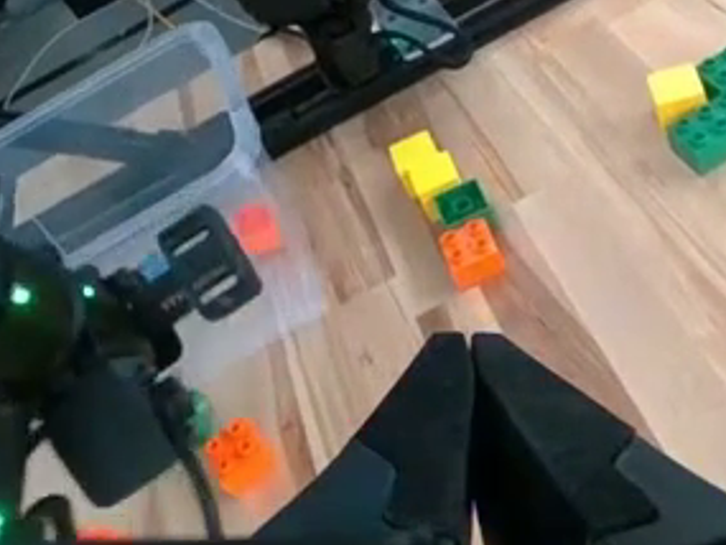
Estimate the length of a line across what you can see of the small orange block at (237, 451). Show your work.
Actual size ≈ 4.0 cm
Opposite edges: (224, 425), (255, 487)
Size in pixels = √((255 − 224)² + (487 − 425)²) = 69 px
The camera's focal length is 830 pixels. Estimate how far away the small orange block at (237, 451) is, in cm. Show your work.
Distance = focal length × actual size ÷ size in pixels = 830 × 4.0 ÷ 69 = 48.1 cm
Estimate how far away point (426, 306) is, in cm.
52.5
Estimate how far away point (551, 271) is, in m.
0.505
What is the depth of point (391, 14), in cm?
69.2
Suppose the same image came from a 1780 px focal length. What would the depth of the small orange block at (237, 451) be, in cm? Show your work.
Distance = focal length × actual size ÷ size in pixels = 1780 × 4.0 ÷ 69 = 103.2 cm
